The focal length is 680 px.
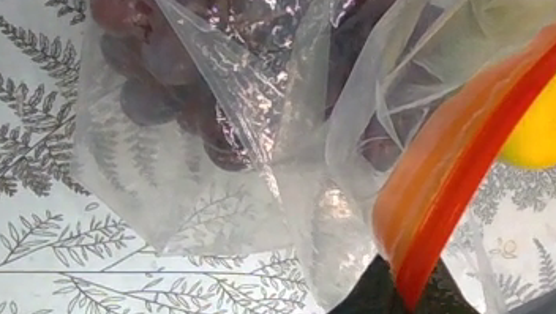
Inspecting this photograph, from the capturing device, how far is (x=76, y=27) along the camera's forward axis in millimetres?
275

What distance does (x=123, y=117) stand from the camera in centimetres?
28.6

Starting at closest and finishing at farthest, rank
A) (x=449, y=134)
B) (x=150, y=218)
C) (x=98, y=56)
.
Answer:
(x=449, y=134) < (x=98, y=56) < (x=150, y=218)

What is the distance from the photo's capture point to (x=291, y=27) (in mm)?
277

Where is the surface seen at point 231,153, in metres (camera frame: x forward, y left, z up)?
(0.290, 0.018, 0.001)

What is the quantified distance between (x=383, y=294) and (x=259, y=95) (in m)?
0.18

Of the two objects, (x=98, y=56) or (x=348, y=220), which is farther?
(x=348, y=220)

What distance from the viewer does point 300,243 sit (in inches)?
12.30

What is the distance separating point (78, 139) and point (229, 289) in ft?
0.30

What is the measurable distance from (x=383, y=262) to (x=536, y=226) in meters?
0.26

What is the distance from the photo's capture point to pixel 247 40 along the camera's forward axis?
10.78 inches

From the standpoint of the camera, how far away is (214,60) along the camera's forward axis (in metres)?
0.27

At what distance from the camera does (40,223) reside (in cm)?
28.9

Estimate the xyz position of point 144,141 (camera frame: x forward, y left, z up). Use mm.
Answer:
(290, 52, 6)

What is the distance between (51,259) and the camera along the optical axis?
0.963ft

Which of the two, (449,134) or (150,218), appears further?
(150,218)

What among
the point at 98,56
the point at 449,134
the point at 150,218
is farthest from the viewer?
the point at 150,218

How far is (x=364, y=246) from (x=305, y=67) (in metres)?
0.09

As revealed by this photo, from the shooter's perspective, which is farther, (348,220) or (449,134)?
(348,220)

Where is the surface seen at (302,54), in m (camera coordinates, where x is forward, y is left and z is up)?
(0.279, -0.011, 0.041)

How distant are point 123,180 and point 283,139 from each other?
66 millimetres

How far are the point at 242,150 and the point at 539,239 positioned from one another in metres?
0.18

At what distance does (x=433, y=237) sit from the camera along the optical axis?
4.43 inches
